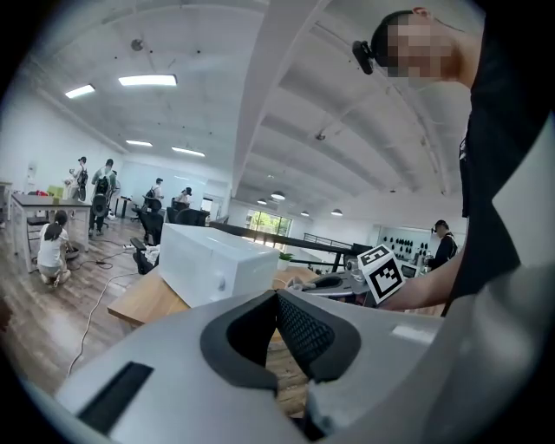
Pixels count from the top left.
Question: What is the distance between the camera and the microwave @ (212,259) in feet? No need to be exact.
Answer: Maybe 1 foot.

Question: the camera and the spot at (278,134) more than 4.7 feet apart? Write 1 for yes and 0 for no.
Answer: 1

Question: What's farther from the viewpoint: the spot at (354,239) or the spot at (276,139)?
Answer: Probably the spot at (354,239).

